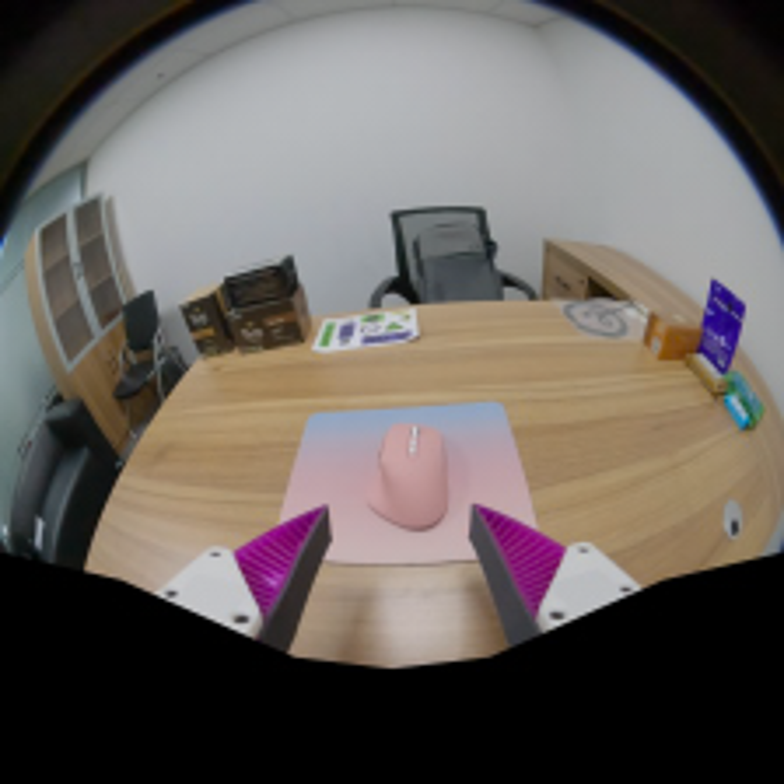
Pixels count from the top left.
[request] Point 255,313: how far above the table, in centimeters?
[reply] 8.4 centimeters
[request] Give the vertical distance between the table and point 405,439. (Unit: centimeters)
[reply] 3.9 centimeters
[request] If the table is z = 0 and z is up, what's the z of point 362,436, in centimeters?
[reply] 0.0 centimeters
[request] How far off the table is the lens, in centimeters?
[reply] 27.4 centimeters
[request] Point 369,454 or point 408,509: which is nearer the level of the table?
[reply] point 369,454
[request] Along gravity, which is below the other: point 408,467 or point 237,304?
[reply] point 408,467
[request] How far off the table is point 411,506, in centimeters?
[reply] 2.3 centimeters
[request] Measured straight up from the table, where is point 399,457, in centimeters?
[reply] 4.3 centimeters
